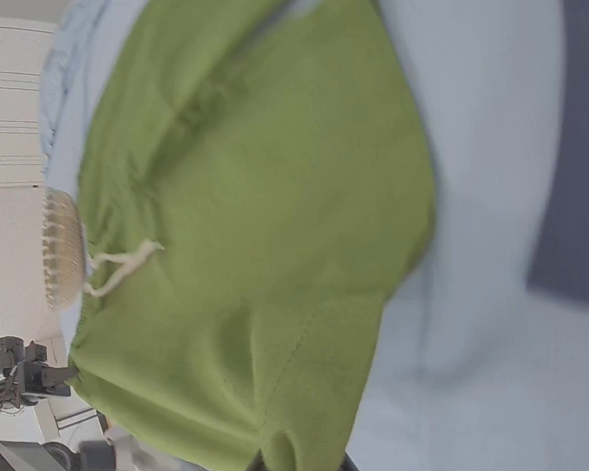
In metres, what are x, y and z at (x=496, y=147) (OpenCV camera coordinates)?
(0.080, -0.038, 0.103)

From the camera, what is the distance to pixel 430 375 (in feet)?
0.382

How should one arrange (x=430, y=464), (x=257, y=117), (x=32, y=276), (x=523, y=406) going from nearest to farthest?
(x=523, y=406) → (x=430, y=464) → (x=257, y=117) → (x=32, y=276)

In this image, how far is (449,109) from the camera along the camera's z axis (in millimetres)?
115

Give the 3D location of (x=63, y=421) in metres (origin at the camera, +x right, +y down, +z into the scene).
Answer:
(-2.570, 1.894, 2.186)

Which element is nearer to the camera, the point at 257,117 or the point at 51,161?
the point at 257,117

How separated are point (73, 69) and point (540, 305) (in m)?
1.063

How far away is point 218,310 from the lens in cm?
19.6

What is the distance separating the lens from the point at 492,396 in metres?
0.097

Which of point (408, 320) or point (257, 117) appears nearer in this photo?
point (408, 320)

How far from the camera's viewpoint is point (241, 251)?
18.3cm

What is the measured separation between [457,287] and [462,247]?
1.7 cm

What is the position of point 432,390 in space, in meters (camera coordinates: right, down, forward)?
(0.066, 0.070, 0.115)

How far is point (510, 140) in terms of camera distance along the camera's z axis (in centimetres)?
9.9

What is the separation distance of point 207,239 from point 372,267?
12.8 cm

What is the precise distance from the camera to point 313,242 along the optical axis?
5.90 inches

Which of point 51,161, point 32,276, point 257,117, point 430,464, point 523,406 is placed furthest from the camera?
point 32,276

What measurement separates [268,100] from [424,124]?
0.090 meters

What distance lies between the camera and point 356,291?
124 millimetres

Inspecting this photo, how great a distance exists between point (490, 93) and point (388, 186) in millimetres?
60

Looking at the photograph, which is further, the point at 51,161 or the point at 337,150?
the point at 51,161

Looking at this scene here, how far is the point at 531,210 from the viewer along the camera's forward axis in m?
0.095

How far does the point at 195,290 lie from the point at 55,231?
44.5cm
